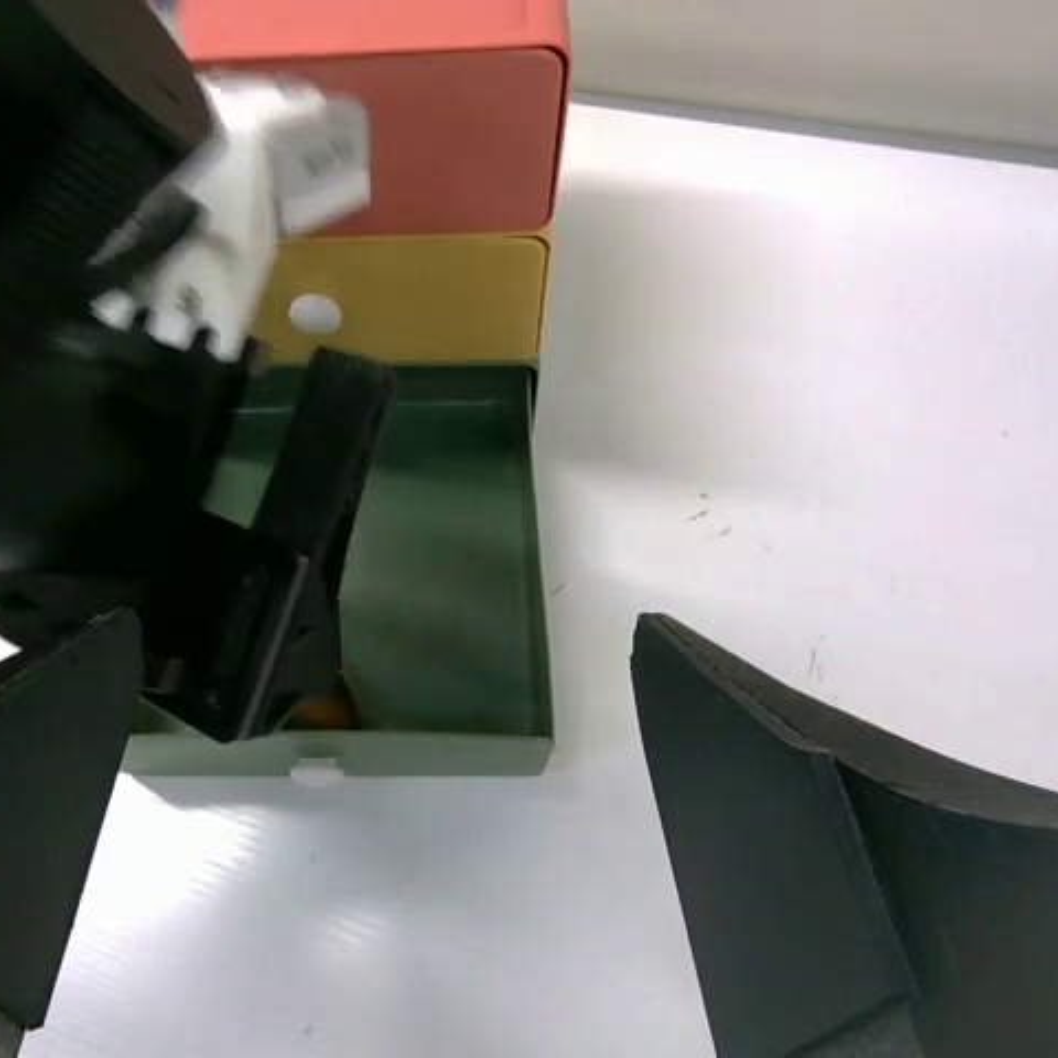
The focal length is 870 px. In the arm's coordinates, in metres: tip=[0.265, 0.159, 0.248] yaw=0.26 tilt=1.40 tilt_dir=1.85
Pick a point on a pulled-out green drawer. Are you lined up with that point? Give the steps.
Pulled-out green drawer: at (444, 585)
Going straight down, the gripper lands at: (464, 862)
Gap right in the image ≈ -0.006 m
Gap up in the image ≈ 0.124 m
Image right, in the arm's axes = (cos(yaw), sin(yaw)) = (cos(0.26), sin(0.26)) = (0.966, 0.257)
Image up, in the arm's axes = (-sin(yaw), cos(yaw)) = (-0.257, 0.966)
Move = gap right × image right + gap up × image up = -0.006 × (0.966, 0.257) + 0.124 × (-0.257, 0.966) = (-0.038, 0.118) m
Goal = tip + move = (0.265, 0.159) + (-0.038, 0.118) = (0.227, 0.277) m
Length of the move = √((-0.038)² + 0.118²) = 0.124 m
Lined up (within 0.02 m)? 0.124 ≥ 0.02, so no
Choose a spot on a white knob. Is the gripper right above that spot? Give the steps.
White knob: at (316, 314)
Going straight down, the gripper lands at: (464, 862)
Gap right in the image ≈ -0.049 m
Gap up in the image ≈ 0.191 m
Image right, in the arm's axes = (cos(yaw), sin(yaw)) = (cos(0.26), sin(0.26)) = (0.966, 0.257)
Image up, in the arm's axes = (-sin(yaw), cos(yaw)) = (-0.257, 0.966)
Move = gap right × image right + gap up × image up = -0.049 × (0.966, 0.257) + 0.191 × (-0.257, 0.966) = (-0.096, 0.172) m
Goal = tip + move = (0.265, 0.159) + (-0.096, 0.172) = (0.169, 0.331) m
Length of the move = √((-0.096)² + 0.172²) = 0.197 m
Lined up (within 0.02 m)? 0.197 ≥ 0.02, so no
